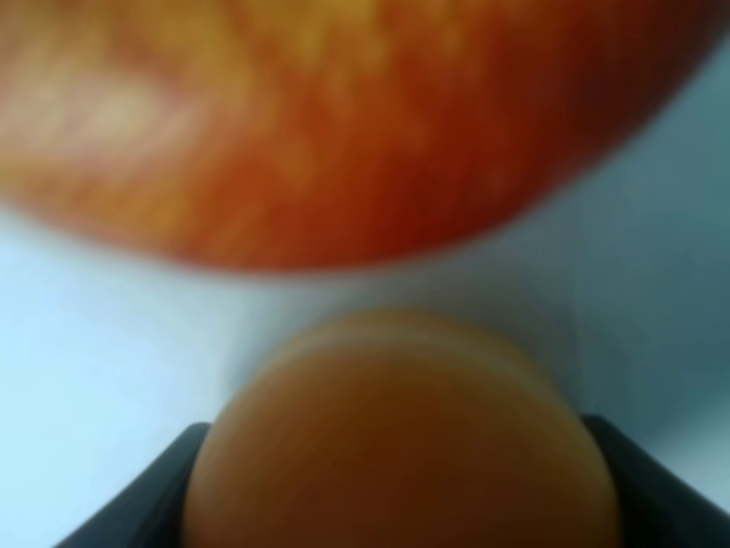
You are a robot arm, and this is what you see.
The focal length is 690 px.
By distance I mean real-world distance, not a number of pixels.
How far is point 435,277 to point 694,182? Roughly is fine. Answer: 5 cm.
So how far away from us is point 59,341 in this picture? Roughly is fine. Answer: 14 cm.
depth from camera for point 595,301
Roughly is fine. Answer: 13 cm.
Need to know if point 345,285 is further from the camera than point 48,529. Answer: No.
Give the 3D distance separating point 152,428 and point 48,529. Roughly is fine. Answer: 4 cm.
Range to point 435,277? Roughly is fine. Answer: 13 cm.
Given point 694,182 and point 152,428, return the one closer to the camera. Answer: Point 694,182.
